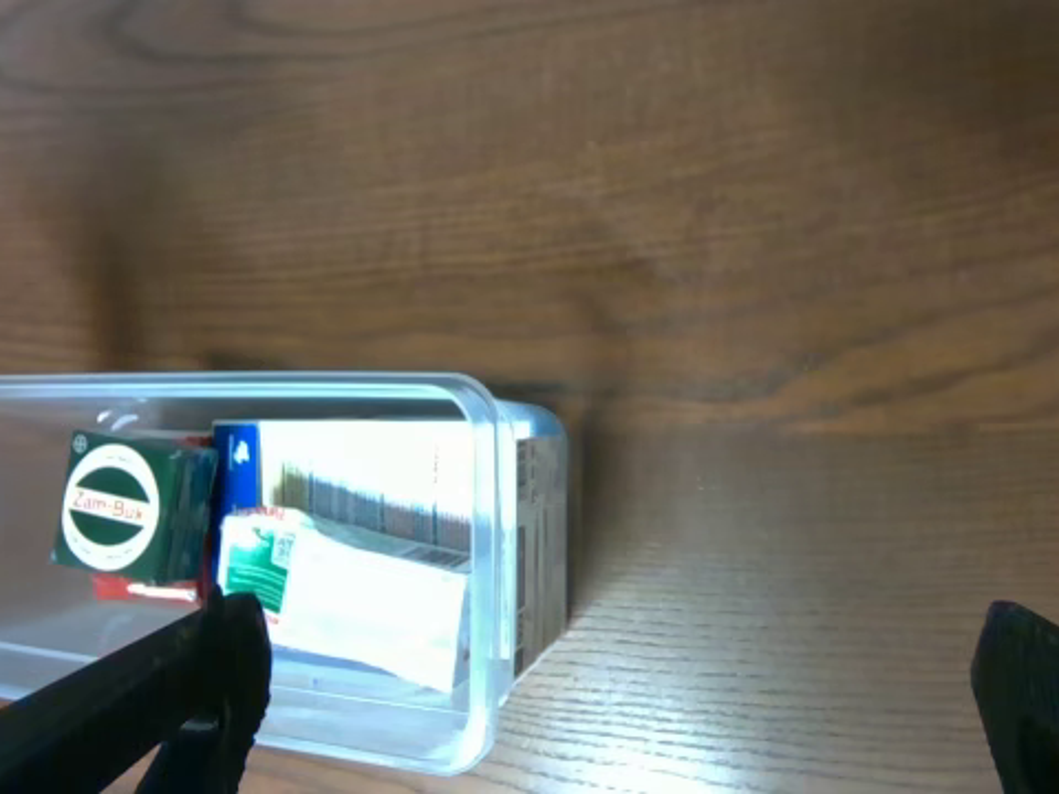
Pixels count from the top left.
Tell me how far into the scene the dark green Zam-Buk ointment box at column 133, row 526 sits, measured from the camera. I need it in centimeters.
31.7 cm
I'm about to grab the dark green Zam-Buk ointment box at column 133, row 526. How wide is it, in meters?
0.065 m
